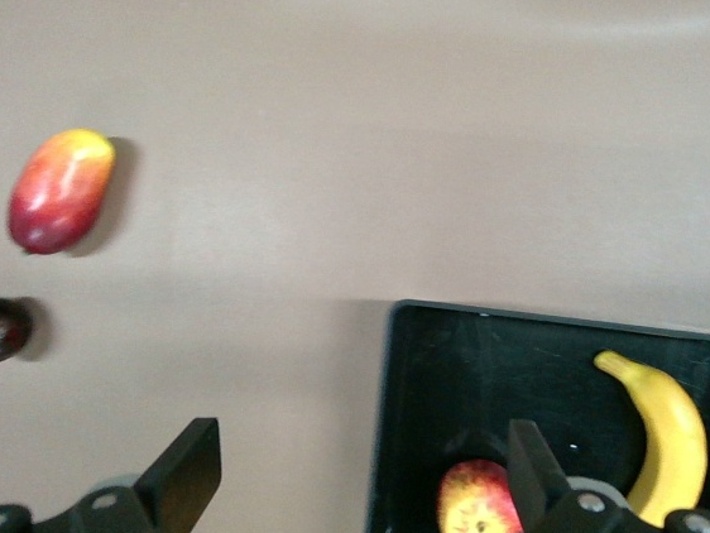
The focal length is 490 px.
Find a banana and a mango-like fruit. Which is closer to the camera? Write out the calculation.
Banana: pixel (662, 437), depth: about 37.2 cm
Mango-like fruit: pixel (61, 191), depth: about 41.0 cm
Comparison: 37.2 < 41.0
Closer to the camera: banana
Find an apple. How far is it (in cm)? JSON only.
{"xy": [478, 508], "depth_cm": 35.6}
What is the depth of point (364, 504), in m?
0.433
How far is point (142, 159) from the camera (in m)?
0.455
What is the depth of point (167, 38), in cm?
45.2
